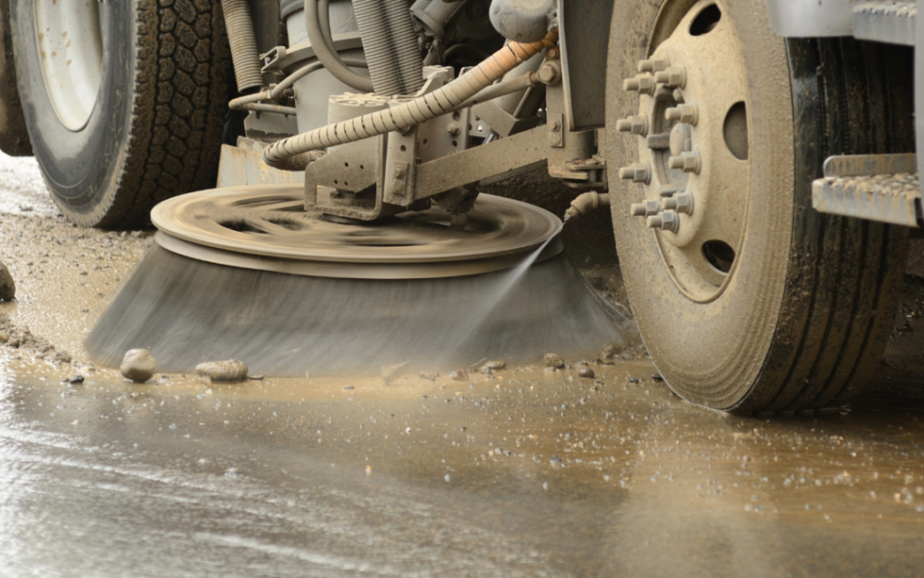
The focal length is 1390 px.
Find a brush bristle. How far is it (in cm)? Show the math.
Pixel: (345, 320)
Endpoints: (101, 320), (611, 320)
Size in the image = 611 − 101 = 510 px
Physical size ≈ 102.0 cm
Depth = focal length × physical size ÷ size in the image = 1390 × 102.0 ÷ 510 = 278.0 cm
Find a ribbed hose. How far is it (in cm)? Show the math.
Pixel: (411, 107)
Endpoints: (266, 163), (557, 38)
Size in the image = √((557 − 266)² + (163 − 38)²) = 317 px
Physical size ≈ 65.2 cm
Depth = focal length × physical size ÷ size in the image = 1390 × 65.2 ÷ 317 = 285.9 cm
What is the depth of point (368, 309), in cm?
275.1
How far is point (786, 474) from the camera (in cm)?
209.6
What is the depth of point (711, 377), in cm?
228.9
